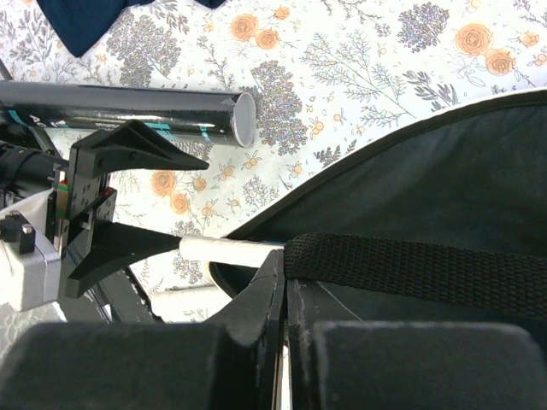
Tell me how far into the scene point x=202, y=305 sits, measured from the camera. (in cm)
49 cm, roughly.
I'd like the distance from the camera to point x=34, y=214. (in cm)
Point x=34, y=214 sits about 26 cm away.
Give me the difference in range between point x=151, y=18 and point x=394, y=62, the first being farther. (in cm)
by 11 cm
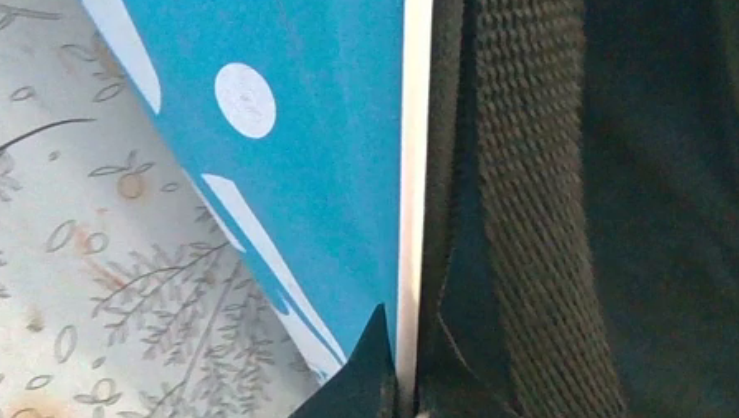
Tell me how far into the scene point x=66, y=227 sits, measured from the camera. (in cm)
22 cm, roughly.
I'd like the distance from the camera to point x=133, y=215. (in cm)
Point x=133, y=215 sits about 24 cm away.
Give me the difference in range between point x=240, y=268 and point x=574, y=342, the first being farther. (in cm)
by 16 cm
